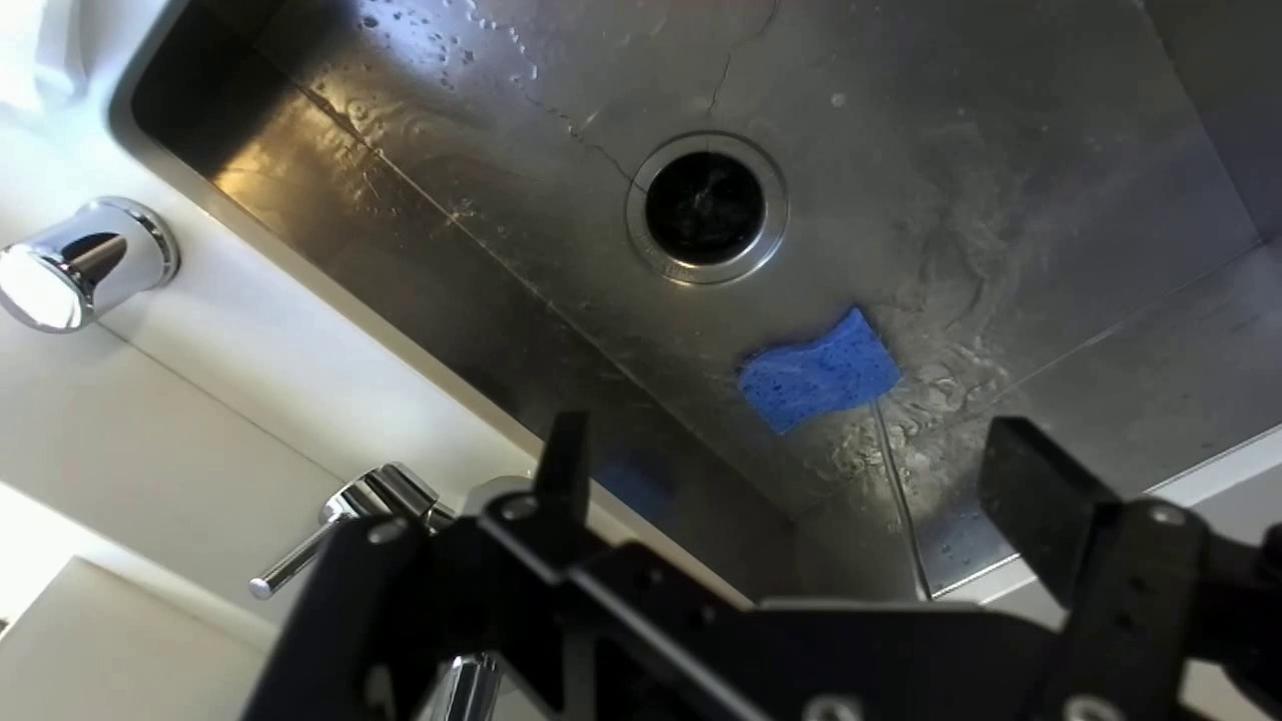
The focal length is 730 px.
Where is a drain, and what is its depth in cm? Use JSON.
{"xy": [705, 205], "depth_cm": 52.5}
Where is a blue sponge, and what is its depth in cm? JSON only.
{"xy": [819, 374], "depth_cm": 58.1}
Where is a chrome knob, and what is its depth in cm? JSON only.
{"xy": [91, 266], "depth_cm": 31.7}
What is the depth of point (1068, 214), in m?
0.514
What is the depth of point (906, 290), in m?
0.554
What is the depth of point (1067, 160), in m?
0.494
